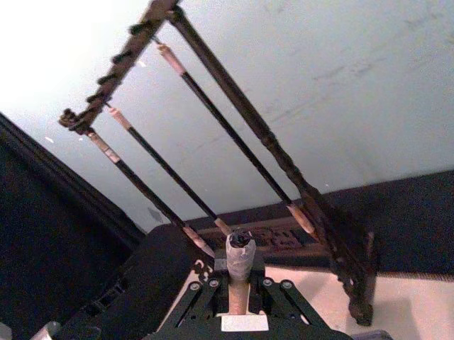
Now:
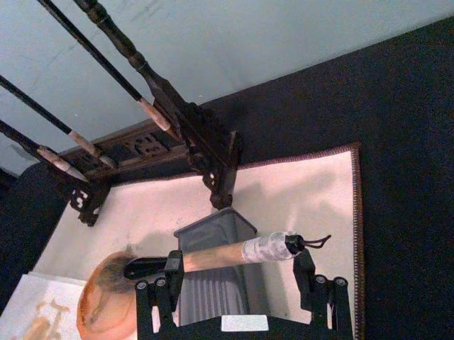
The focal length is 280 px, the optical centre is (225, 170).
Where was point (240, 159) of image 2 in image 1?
[379, 264]
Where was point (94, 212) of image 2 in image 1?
hidden
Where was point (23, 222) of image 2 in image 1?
[150, 279]
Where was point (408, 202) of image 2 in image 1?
out of view
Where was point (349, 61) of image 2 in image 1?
out of view
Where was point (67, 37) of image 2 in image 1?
[214, 132]
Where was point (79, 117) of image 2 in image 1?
[208, 192]
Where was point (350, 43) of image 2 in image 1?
out of view
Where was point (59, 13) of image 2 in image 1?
[240, 140]
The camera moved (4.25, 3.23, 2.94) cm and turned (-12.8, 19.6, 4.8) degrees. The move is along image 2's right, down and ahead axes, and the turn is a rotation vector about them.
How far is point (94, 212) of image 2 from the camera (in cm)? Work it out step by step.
Match in image 1: hidden, so can't triangulate
Depth by eye ≈ 44.5 cm
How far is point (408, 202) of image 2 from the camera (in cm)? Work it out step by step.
Match in image 1: out of view, so can't triangulate
Depth by eye ≈ 20.8 cm
